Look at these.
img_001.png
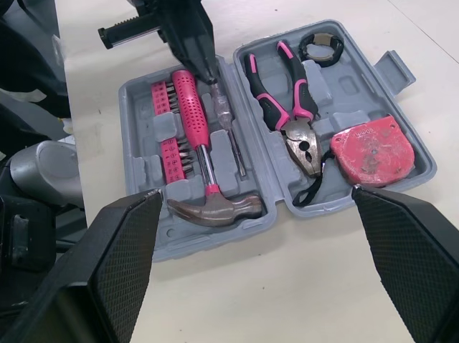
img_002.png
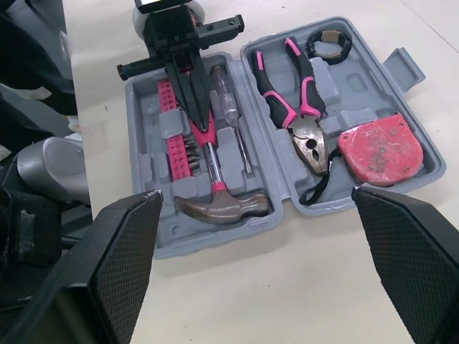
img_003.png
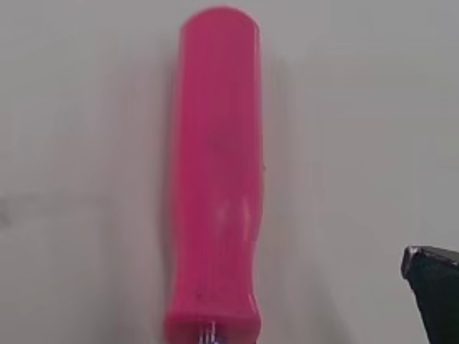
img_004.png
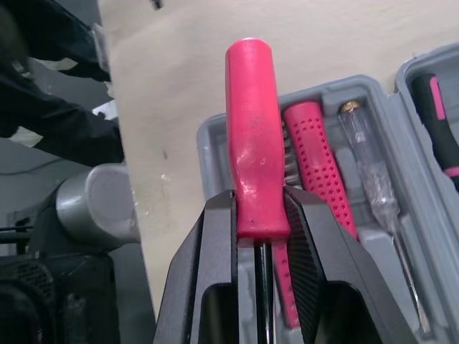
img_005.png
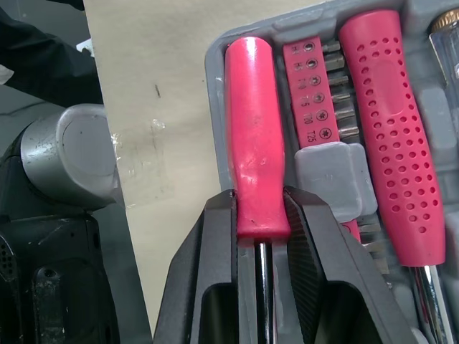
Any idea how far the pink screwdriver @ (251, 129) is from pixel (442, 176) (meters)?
Close to 0.077 m.

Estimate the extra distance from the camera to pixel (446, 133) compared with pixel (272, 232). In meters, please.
0.027 m more distance.

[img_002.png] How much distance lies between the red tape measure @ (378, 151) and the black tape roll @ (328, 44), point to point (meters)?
Around 0.140 m, point to point.

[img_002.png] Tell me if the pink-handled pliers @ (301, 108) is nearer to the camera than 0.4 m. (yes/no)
yes

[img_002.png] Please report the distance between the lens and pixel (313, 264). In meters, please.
Estimated at 0.219 m.

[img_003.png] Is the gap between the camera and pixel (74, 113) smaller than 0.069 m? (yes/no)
no

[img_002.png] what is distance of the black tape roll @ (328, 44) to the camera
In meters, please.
0.301 m from the camera.

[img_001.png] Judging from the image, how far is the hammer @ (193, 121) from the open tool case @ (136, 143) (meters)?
About 0.062 m apart.

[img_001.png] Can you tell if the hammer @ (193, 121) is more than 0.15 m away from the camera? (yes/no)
yes

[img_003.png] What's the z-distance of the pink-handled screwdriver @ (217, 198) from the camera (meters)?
Close to 0.137 m.

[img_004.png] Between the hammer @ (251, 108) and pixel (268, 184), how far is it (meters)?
roughly 0.029 m

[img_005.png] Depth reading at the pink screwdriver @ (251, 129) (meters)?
About 0.098 m.

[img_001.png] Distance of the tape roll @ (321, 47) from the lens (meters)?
I'd estimate 0.302 m.

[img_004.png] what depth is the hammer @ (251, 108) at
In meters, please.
0.103 m.

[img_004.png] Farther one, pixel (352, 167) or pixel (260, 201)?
Pixel (352, 167), by depth.

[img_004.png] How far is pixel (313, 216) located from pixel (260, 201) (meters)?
About 0.020 m apart.

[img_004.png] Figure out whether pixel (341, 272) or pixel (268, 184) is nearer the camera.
Pixel (341, 272) is in front.

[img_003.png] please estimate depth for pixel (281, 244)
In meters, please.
Estimated at 0.147 m.

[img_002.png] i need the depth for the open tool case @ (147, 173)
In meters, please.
I'd estimate 0.258 m.

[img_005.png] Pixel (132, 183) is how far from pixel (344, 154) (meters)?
About 0.105 m, straight-line.

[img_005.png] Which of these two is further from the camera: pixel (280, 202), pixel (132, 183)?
Probably pixel (132, 183).

